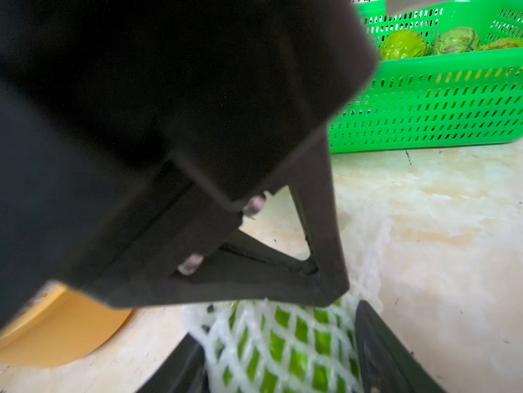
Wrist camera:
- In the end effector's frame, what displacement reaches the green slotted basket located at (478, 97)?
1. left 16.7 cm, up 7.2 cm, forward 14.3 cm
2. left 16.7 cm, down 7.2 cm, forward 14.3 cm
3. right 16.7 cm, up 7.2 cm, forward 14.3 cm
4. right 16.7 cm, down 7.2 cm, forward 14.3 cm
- 3. right 16.7 cm, up 7.2 cm, forward 14.3 cm
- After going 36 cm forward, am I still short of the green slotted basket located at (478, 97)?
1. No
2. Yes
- 1. No
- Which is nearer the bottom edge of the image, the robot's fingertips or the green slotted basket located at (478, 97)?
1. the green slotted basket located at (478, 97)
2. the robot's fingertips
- 2. the robot's fingertips
